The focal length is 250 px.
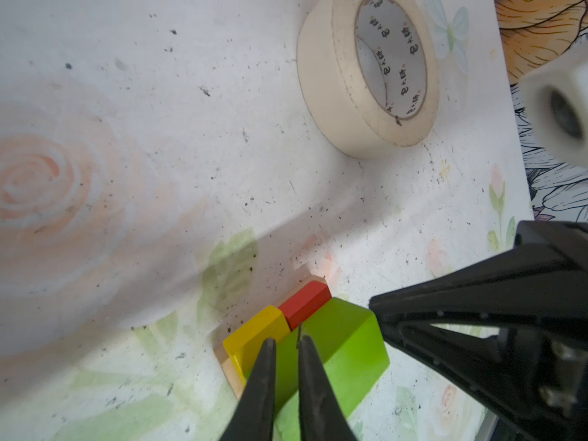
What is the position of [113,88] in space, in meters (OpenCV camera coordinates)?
(-0.085, -0.058, 0.113)

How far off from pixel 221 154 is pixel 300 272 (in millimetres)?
87

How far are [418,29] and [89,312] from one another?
26.7cm

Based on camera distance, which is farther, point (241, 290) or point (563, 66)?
point (241, 290)

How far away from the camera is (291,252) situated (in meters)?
0.17

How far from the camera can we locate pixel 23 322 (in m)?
0.10

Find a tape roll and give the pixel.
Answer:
(368,76)

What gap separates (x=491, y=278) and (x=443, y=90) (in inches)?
9.80

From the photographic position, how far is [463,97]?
0.31 metres

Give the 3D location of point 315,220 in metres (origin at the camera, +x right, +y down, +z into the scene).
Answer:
(0.015, 0.000, 0.177)

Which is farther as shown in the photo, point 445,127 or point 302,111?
point 445,127

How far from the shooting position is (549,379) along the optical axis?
9.8cm

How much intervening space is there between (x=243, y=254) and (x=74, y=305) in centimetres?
7.7

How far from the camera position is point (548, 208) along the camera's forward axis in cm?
49.8

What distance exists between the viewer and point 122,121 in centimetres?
11.4

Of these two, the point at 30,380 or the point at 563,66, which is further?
the point at 30,380

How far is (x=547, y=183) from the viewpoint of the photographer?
482mm

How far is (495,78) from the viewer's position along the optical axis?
0.36 metres
